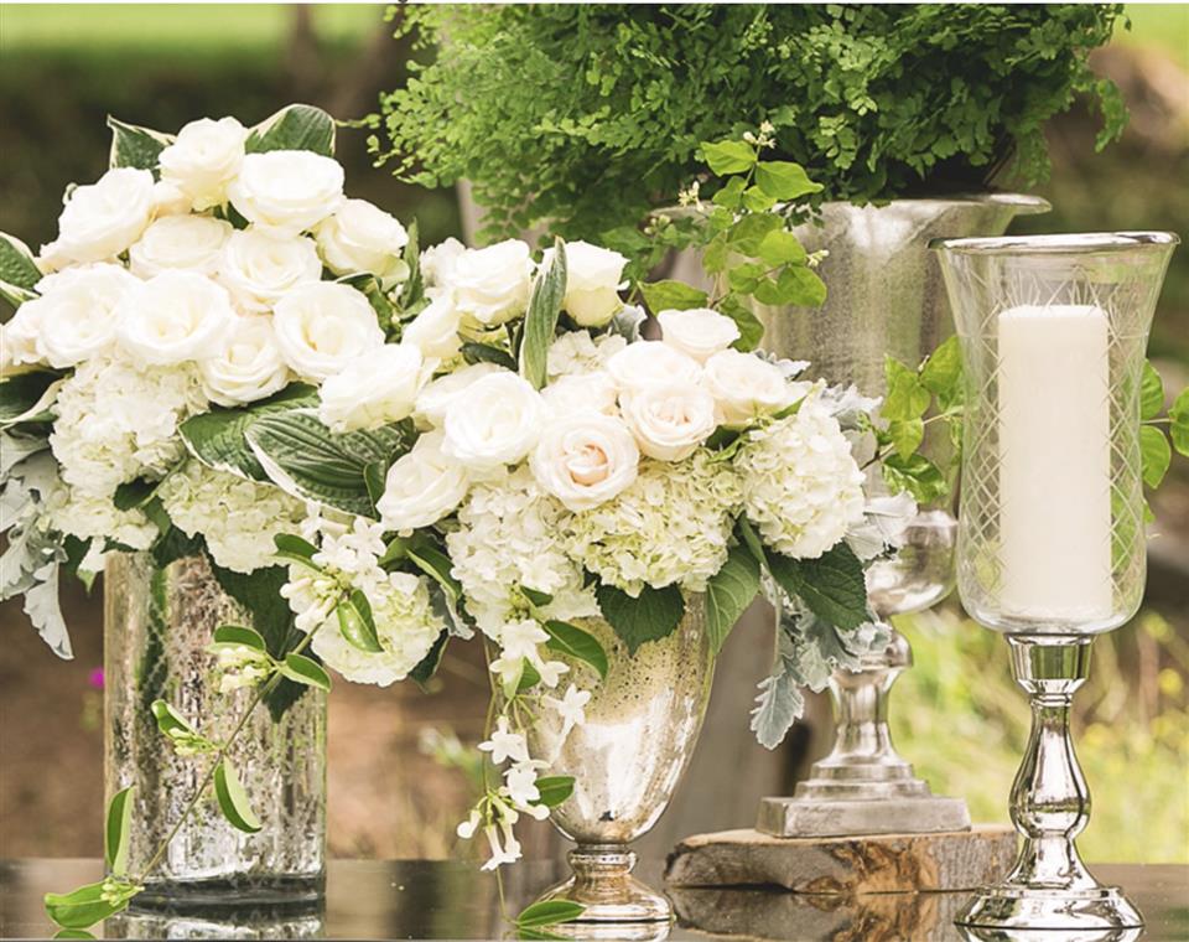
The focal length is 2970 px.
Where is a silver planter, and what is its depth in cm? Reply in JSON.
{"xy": [855, 352], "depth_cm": 217.9}
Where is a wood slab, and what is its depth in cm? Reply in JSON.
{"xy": [846, 862], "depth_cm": 211.6}
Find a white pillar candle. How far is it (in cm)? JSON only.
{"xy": [1054, 464], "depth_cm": 193.6}
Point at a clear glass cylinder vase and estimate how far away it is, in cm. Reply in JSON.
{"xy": [169, 781], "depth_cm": 204.6}
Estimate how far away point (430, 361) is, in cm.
190.6
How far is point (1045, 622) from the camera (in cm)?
194.0
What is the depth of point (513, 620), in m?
1.854
